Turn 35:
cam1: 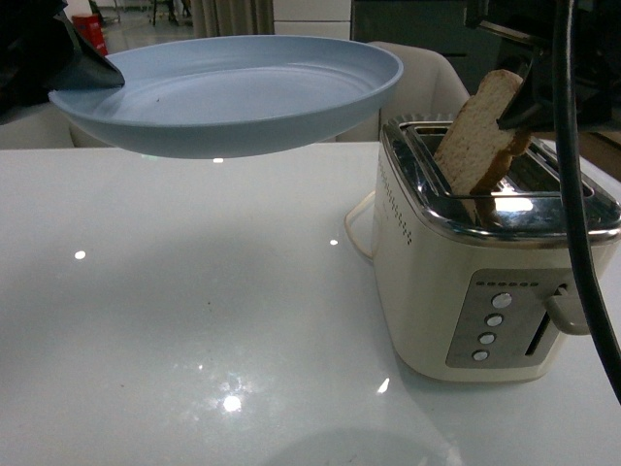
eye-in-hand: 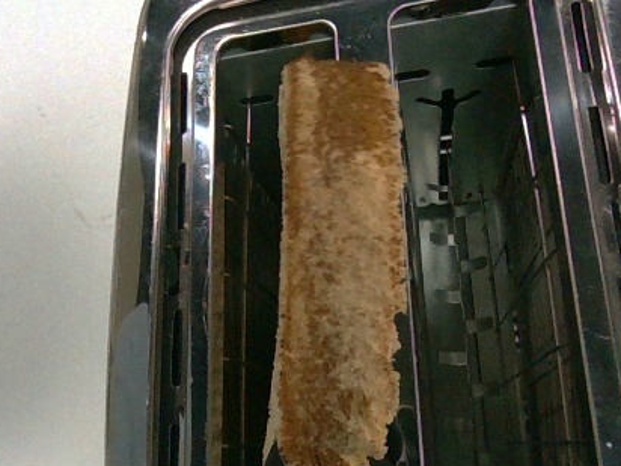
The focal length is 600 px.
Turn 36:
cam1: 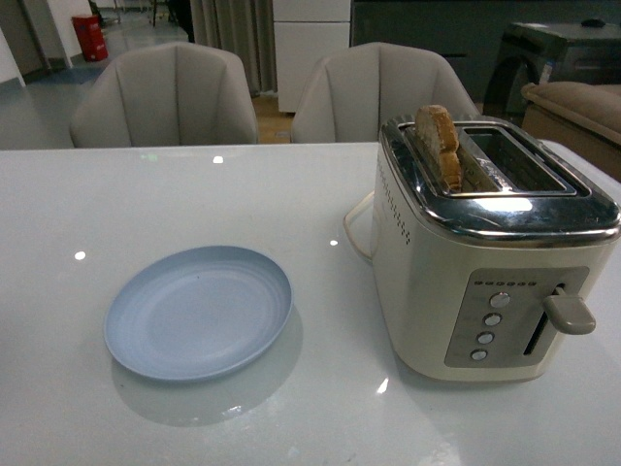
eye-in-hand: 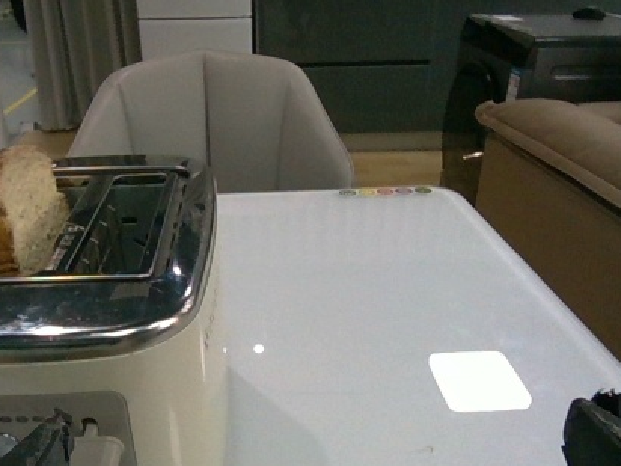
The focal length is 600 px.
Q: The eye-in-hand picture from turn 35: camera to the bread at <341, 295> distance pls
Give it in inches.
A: about 3.5 in
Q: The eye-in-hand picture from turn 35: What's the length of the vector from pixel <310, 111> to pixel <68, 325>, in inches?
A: about 12.7 in
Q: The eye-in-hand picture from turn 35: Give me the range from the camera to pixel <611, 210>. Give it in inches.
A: about 6.0 in
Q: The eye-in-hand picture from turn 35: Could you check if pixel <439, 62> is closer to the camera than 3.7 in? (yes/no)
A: no
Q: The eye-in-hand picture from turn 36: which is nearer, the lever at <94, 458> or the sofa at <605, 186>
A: the lever
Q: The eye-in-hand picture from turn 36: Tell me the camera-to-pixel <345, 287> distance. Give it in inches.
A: about 25.6 in
